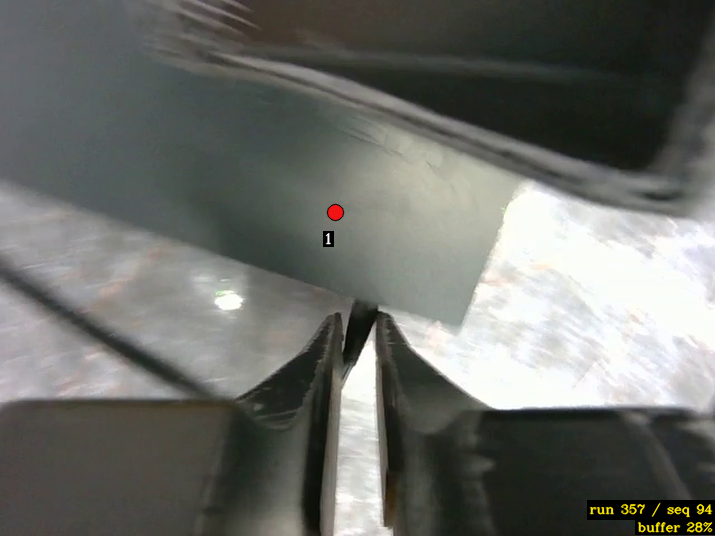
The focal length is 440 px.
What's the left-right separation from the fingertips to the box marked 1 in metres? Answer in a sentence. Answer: My estimate is 0.008 metres to the left.
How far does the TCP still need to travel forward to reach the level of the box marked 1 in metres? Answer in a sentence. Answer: I'd say 0.027 metres.
